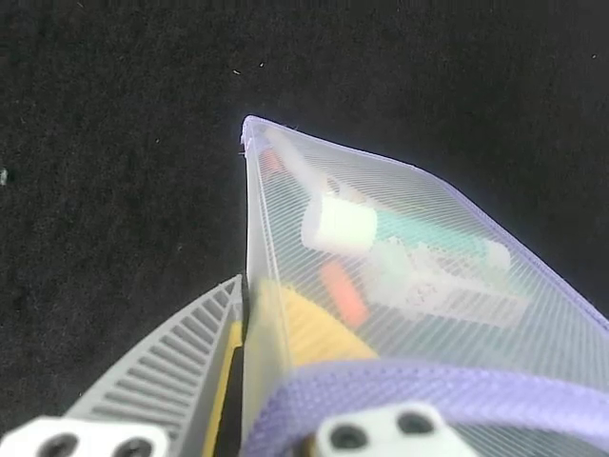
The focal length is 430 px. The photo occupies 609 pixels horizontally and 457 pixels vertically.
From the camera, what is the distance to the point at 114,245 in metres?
0.254

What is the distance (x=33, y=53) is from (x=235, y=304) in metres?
0.196

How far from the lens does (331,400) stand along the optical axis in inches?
3.42

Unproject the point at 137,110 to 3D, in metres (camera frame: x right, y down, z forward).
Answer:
(-0.088, -0.063, 0.245)

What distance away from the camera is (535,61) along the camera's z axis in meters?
0.281

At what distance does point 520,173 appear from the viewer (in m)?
0.292

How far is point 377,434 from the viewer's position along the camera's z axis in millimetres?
73

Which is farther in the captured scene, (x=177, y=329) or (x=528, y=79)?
(x=528, y=79)

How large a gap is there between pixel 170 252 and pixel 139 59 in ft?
0.363

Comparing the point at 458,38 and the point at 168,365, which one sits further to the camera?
the point at 458,38

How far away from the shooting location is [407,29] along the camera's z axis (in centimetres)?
26.4

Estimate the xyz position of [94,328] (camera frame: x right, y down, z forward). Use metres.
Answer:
(-0.119, 0.063, 0.260)

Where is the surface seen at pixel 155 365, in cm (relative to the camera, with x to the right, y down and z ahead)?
(-3.1, 3.1, 9.6)

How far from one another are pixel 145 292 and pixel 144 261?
19 millimetres

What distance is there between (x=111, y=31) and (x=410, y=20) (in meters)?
0.173

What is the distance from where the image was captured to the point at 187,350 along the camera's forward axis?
0.103m

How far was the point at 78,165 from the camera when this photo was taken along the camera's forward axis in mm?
244

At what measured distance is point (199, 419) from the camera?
0.287 ft

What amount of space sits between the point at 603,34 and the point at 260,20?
229mm

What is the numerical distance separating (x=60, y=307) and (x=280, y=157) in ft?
0.511

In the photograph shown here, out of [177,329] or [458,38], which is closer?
[177,329]
